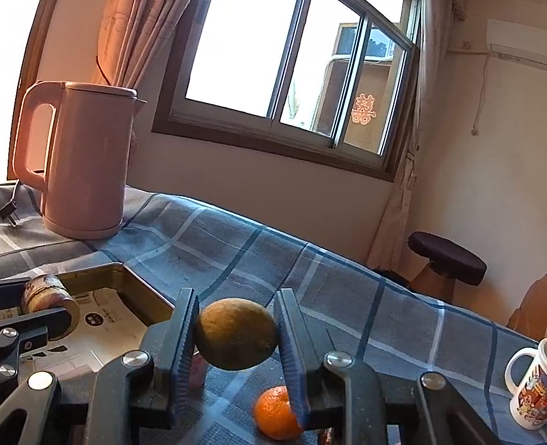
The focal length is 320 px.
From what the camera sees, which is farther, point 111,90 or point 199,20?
point 199,20

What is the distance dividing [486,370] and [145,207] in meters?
0.61

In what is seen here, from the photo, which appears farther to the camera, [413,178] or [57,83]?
[413,178]

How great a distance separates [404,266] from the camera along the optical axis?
2358 millimetres

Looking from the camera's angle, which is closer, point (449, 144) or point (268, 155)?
point (268, 155)

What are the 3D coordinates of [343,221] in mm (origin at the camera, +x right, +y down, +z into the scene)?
(474, -2, 2112)

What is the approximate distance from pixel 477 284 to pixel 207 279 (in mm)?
1951

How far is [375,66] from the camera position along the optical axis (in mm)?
1972

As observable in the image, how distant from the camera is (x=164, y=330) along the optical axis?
9.1 cm

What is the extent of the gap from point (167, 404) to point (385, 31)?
2.34 m

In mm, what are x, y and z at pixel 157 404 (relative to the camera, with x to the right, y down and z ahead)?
(-27, 44, 64)

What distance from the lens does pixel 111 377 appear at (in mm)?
65

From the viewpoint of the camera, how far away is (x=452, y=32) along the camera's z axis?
2071 mm

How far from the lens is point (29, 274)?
0.28 m

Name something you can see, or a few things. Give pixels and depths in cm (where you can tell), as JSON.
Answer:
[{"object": "mug", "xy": [545, 382]}, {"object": "brownish round fruit", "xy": [236, 334], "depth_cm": 9.7}]

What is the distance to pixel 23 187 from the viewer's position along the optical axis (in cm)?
42.7

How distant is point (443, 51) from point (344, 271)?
8.128 ft

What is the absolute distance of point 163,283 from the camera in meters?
0.38
